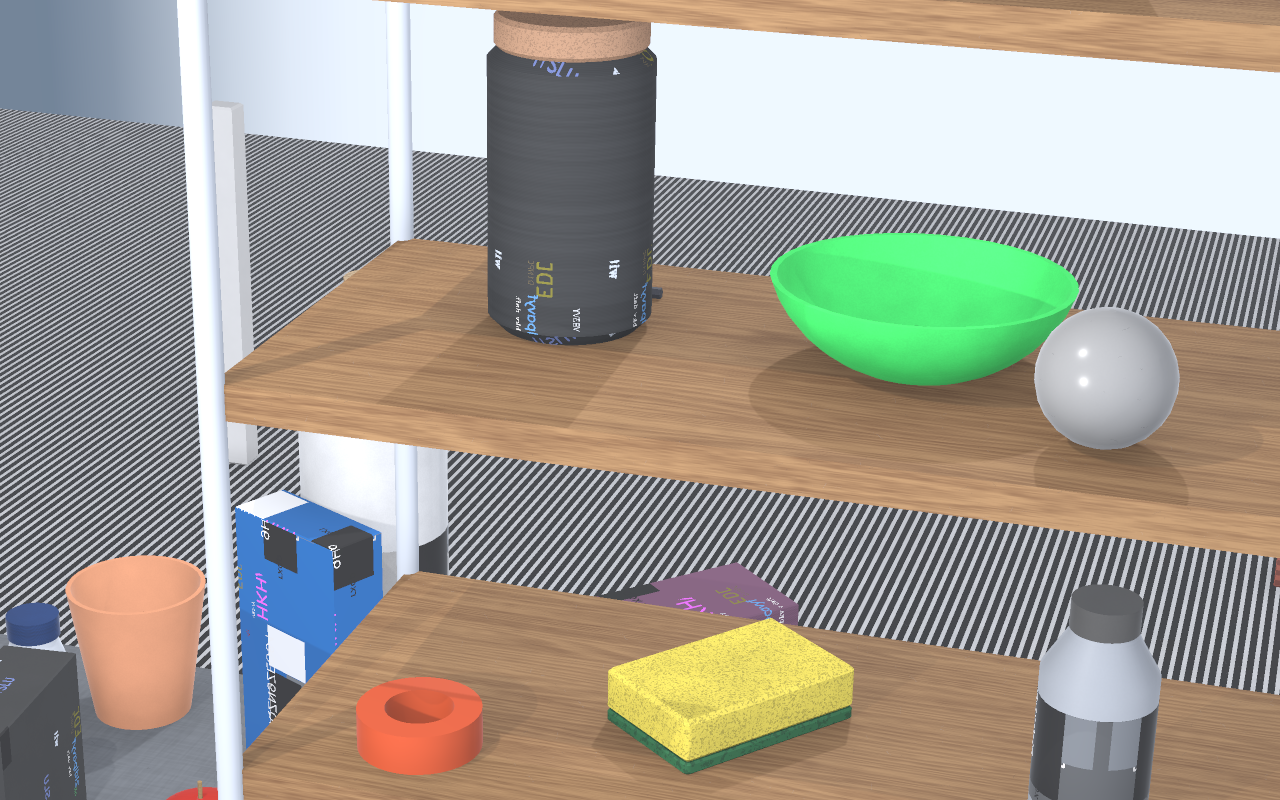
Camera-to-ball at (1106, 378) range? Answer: 3.0 feet
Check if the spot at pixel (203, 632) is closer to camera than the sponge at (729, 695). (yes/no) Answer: no
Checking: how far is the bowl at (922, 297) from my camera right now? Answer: 3.6 feet
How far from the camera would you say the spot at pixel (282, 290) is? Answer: 16.6 feet
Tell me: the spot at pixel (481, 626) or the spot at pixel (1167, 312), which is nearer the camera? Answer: the spot at pixel (481, 626)
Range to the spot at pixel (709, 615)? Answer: 4.0 feet
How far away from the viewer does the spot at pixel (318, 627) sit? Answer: 4.5 feet
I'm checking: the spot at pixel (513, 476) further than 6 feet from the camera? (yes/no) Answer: yes
